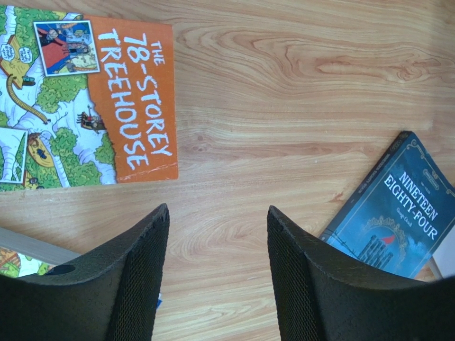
Q: Counting items across the picture from one side, which side, right or left, should you count from for the orange book at 42,84 to be counted before the dark blue book at 395,220?
A: left
Q: Pick the item nearer the photo's left edge: the orange book at 42,84 or the dark blue book at 395,220?
A: the orange book
